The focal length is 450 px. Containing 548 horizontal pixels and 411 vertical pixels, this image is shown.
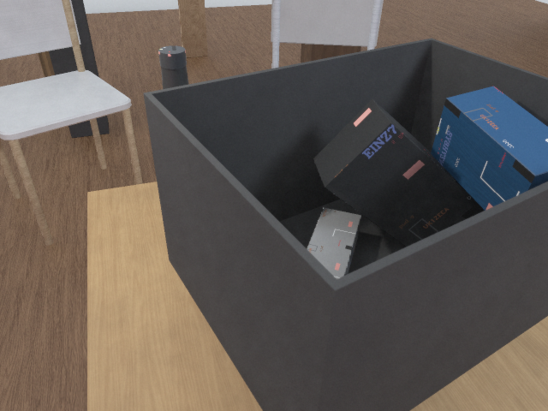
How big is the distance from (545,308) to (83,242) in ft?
5.122

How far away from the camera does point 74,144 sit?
2288 millimetres

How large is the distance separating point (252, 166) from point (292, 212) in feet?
0.377

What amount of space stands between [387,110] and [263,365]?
1.337ft

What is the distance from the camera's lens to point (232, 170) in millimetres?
540

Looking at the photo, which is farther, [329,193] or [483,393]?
[329,193]

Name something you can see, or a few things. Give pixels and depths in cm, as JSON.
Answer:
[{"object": "box", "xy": [491, 145], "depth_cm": 45.3}]

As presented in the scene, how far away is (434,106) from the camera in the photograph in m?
0.636

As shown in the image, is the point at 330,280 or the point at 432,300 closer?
the point at 330,280

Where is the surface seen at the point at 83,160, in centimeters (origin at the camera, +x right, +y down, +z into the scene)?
(-90.9, -21.4, 216.2)

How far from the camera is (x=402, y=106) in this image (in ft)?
2.118

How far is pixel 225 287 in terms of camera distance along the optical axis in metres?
0.397

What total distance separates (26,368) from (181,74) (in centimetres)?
111.6

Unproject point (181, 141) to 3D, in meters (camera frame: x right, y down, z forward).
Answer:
(-0.077, -0.054, 0.380)

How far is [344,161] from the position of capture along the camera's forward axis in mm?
502

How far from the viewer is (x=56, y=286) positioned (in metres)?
1.506

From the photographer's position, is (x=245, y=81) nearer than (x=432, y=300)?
No

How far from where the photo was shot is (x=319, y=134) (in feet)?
1.924
